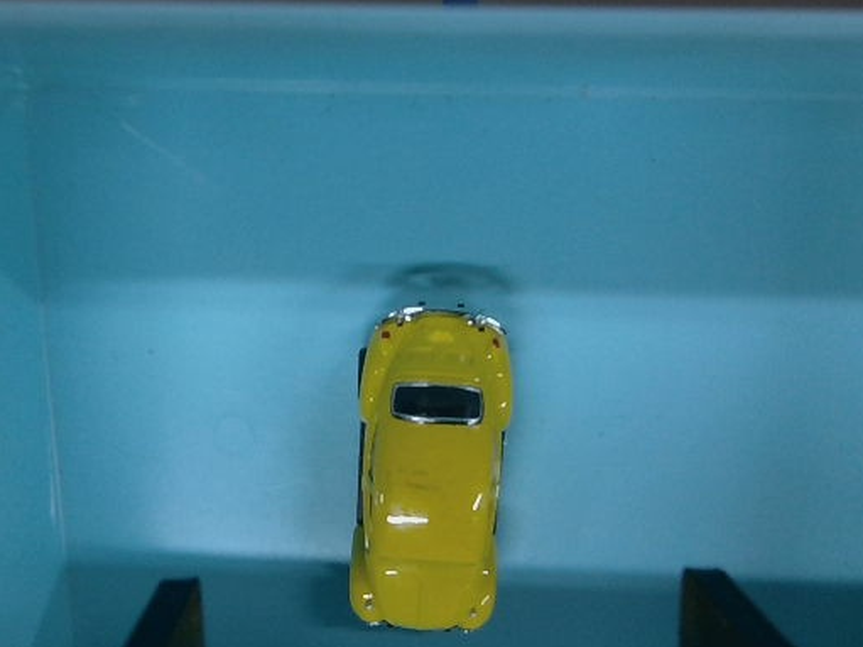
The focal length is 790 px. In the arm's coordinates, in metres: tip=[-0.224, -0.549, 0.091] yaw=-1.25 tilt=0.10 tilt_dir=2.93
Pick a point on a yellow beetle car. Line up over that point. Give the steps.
Yellow beetle car: at (436, 382)
Going straight down, the gripper lands at: (431, 469)
Error right in the image: about 0.002 m
Error up in the image: about 0.025 m
Image right, in the arm's axes = (cos(yaw), sin(yaw)) = (cos(-1.25), sin(-1.25)) = (0.315, -0.949)
Image up, in the arm's axes = (-sin(yaw), cos(yaw)) = (0.949, 0.315)
Move = error right * image right + error up * image up = 0.002 * (0.315, -0.949) + 0.025 * (0.949, 0.315) = (0.024, 0.006) m
Goal = tip + move = (-0.224, -0.549) + (0.024, 0.006) = (-0.200, -0.543) m
Length of the move = sqrt(0.024^2 + 0.006^2) = 0.025 m
Lined up to begin with (within 0.02 m)? 0.025 >= 0.02, so no
